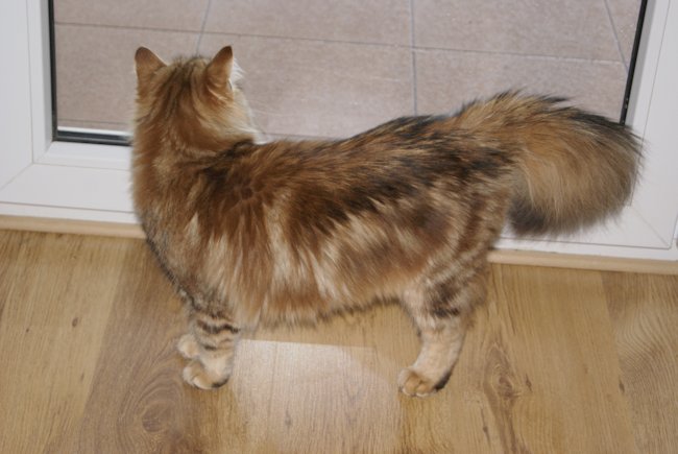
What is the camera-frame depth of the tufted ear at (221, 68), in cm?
157.4
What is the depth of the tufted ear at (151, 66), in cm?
159.7
